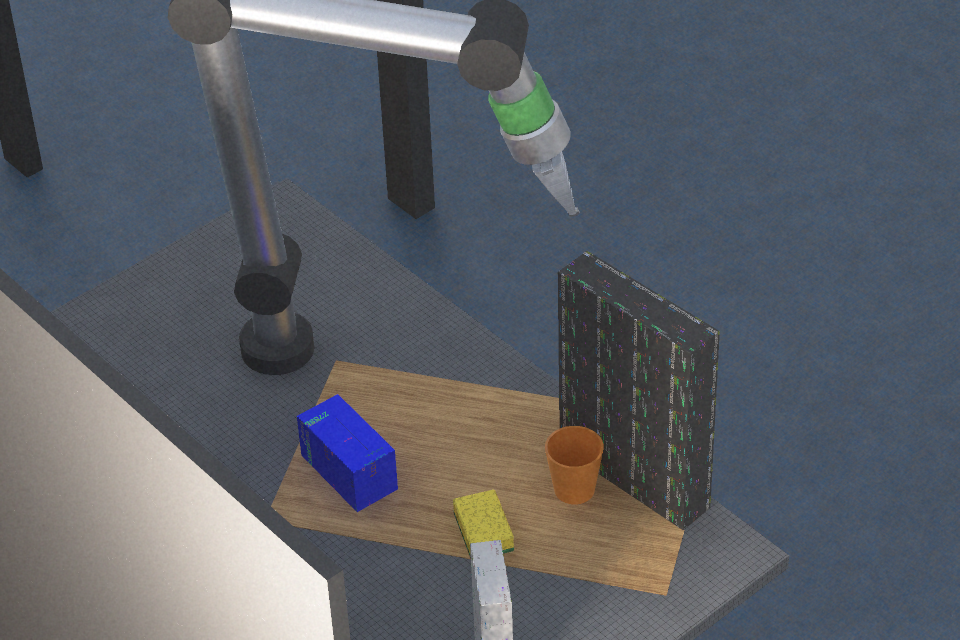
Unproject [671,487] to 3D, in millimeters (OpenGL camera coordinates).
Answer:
(241, -211, -3004)

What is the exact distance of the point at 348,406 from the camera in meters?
3.112

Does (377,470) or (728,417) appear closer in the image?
(377,470)

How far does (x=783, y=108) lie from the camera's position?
197.11 inches

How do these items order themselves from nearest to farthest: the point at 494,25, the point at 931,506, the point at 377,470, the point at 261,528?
the point at 261,528
the point at 494,25
the point at 377,470
the point at 931,506

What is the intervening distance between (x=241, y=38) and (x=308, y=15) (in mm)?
2413

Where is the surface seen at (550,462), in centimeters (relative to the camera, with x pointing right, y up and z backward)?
(9.0, -18.1, -303.2)

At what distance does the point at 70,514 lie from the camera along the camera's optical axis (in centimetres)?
282.5

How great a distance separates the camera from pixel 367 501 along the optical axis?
121.16 inches

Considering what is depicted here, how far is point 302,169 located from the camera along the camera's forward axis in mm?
4909

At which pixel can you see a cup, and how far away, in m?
[574,462], 3.098 m

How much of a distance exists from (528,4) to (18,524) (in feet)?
8.475

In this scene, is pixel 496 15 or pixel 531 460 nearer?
pixel 496 15

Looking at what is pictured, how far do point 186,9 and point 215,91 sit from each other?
13.4cm

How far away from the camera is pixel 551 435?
3.056 m

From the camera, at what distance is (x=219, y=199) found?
4847 mm

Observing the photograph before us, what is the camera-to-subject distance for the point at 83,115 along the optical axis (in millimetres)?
5062

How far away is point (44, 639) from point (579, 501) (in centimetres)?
74.0
